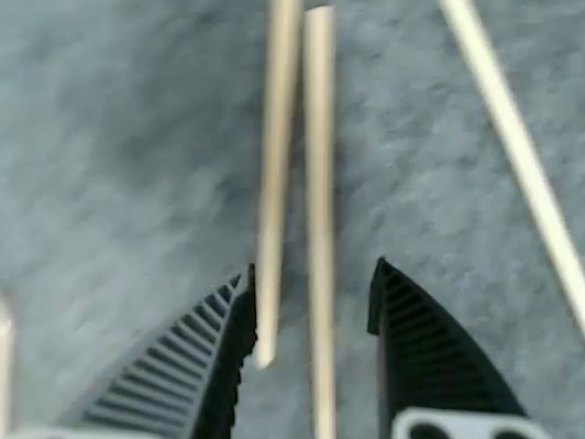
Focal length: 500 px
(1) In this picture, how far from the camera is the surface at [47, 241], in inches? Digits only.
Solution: 6.8
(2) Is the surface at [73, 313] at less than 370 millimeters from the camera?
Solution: Yep.
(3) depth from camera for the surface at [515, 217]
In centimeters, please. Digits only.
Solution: 15.0
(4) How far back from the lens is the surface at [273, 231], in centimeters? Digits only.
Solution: 15.6
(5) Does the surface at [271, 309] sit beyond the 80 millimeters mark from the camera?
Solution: Yep.
